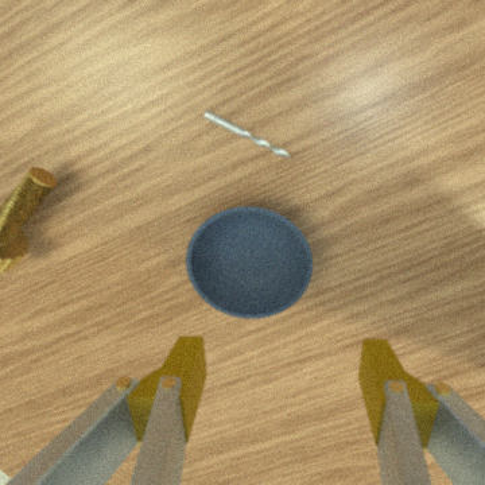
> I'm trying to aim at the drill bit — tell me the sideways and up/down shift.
2.5 centimeters to the left, 7.7 centimeters up
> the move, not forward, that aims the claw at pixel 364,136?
5.0 centimeters to the right, 7.5 centimeters up
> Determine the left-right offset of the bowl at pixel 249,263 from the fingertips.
2.4 centimeters to the left
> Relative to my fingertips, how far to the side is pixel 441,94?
9.3 centimeters to the right
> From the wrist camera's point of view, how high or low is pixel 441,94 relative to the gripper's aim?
9.8 centimeters up
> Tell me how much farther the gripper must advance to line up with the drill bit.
10.8 centimeters
